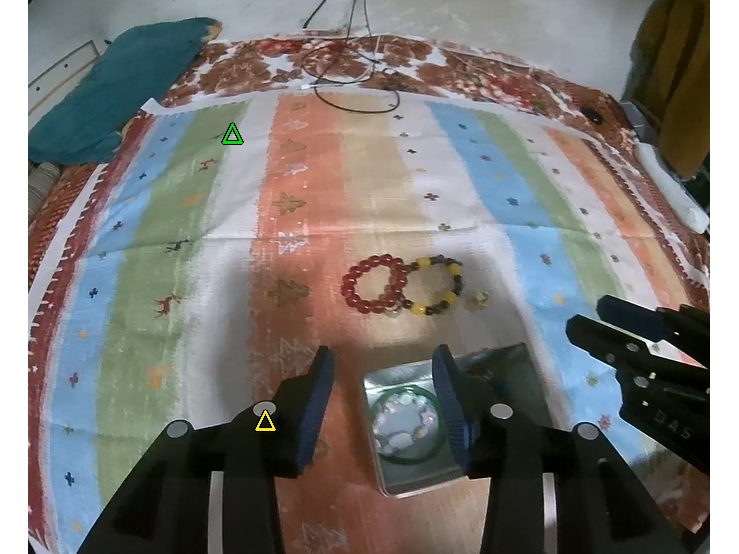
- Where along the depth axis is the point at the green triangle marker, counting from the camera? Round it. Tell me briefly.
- Looks like 44 centimetres.
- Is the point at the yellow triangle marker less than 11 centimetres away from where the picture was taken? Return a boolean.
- True
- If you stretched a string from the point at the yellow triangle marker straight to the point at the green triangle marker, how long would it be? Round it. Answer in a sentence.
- I get 51 centimetres.
